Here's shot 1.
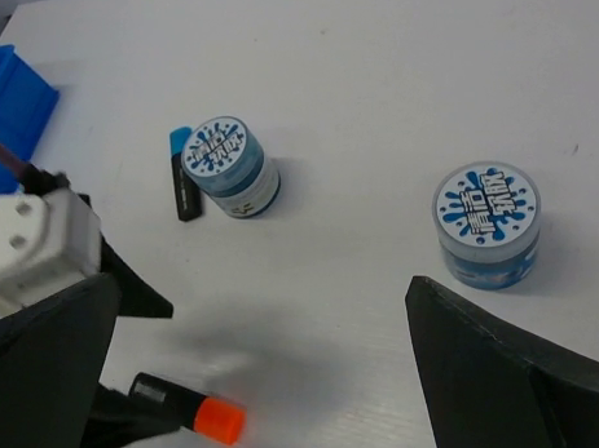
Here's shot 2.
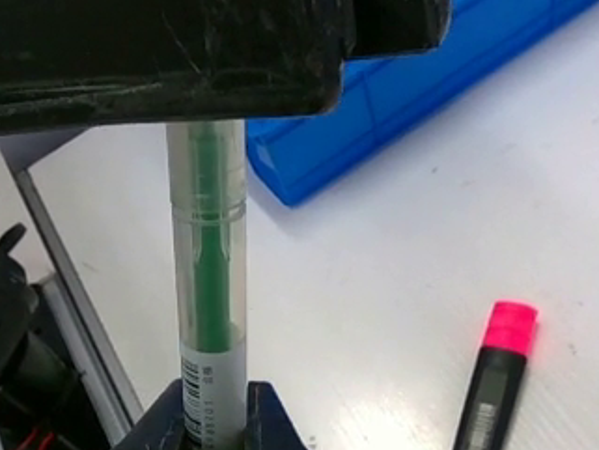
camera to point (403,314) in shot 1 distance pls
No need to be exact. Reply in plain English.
The distance between the lens and point (403,314) in shot 1 is 375 mm.
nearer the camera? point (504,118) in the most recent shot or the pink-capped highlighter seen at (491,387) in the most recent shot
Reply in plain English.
Looking at point (504,118) in the most recent shot and the pink-capped highlighter seen at (491,387) in the most recent shot, the camera sits closer to the pink-capped highlighter seen at (491,387) in the most recent shot.
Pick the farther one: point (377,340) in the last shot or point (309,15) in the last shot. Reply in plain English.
Between point (377,340) in the last shot and point (309,15) in the last shot, the more distant from the lens is point (377,340) in the last shot.
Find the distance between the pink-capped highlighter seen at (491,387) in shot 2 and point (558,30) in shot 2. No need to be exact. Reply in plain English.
Taking depth into account, the pink-capped highlighter seen at (491,387) in shot 2 and point (558,30) in shot 2 are 313 mm apart.
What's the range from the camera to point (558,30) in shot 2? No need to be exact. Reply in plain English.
Point (558,30) in shot 2 is at a depth of 591 mm.
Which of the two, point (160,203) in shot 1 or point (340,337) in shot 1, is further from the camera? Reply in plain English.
Out of point (160,203) in shot 1 and point (340,337) in shot 1, the one further from the camera is point (160,203) in shot 1.
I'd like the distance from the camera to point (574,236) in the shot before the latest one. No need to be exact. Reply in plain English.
The estimated depth of point (574,236) in the shot before the latest one from the camera is 358 mm.
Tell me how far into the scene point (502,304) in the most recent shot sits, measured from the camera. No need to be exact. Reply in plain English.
The distance from the camera to point (502,304) in the most recent shot is 437 mm.
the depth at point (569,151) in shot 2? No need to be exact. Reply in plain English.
Measured from the camera, point (569,151) in shot 2 is 515 mm away.
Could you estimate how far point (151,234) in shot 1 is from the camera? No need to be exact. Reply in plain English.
The range from the camera to point (151,234) in shot 1 is 492 mm.
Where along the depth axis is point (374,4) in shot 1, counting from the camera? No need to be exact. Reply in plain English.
From the lens, point (374,4) in shot 1 is about 528 mm away.
